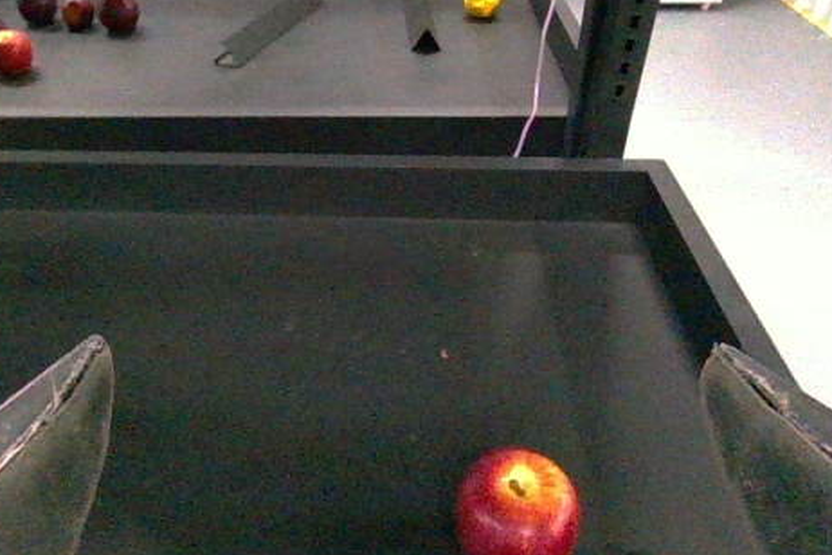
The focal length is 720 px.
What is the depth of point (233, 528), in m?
0.509
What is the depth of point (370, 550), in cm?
49.2
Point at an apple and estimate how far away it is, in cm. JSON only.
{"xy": [517, 514], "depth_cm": 44.1}
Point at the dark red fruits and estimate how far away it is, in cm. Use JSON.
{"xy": [8, 51], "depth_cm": 116.6}
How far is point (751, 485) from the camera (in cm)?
9.1
